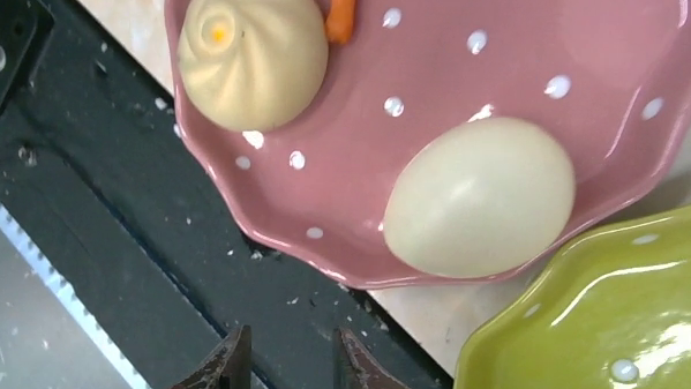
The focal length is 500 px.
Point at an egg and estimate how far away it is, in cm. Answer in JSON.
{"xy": [479, 207], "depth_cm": 14.8}
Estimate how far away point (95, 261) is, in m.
0.264
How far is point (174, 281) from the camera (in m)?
0.248
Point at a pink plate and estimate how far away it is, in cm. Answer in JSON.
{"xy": [594, 62], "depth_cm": 16.8}
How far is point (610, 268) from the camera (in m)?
0.167
